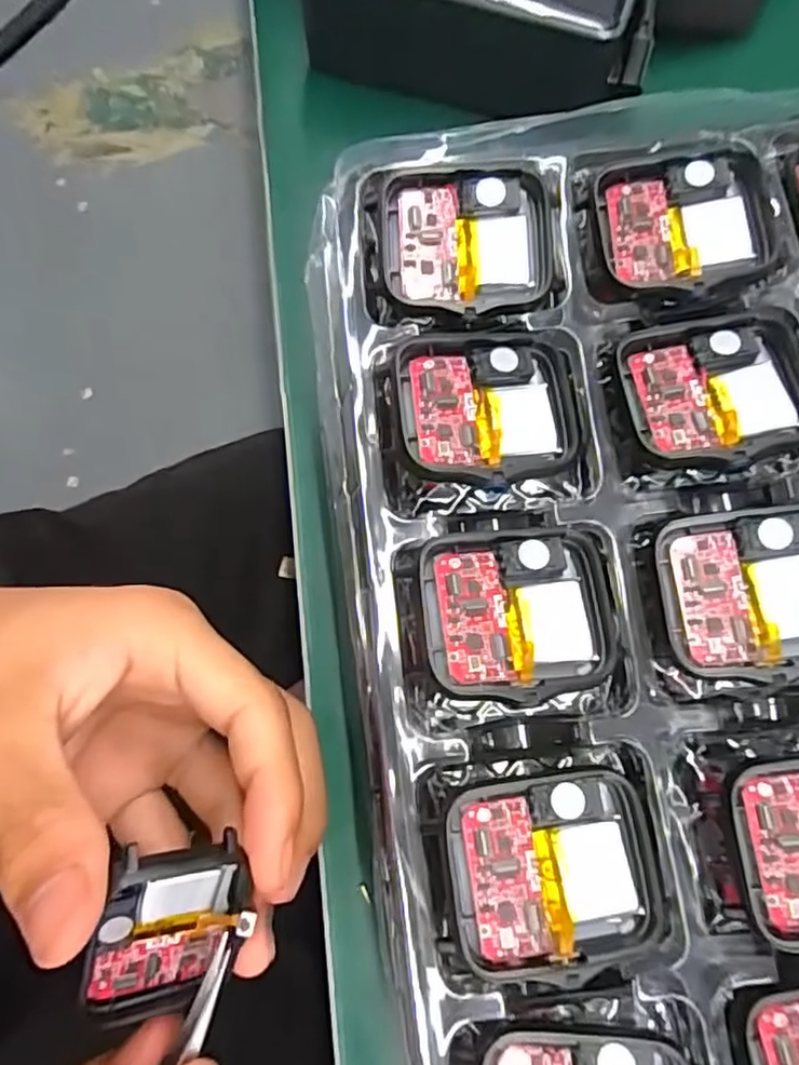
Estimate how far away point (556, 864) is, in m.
0.137
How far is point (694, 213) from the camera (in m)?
0.170
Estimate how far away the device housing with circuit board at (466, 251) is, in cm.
17.5
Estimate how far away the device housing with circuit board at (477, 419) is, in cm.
16.6
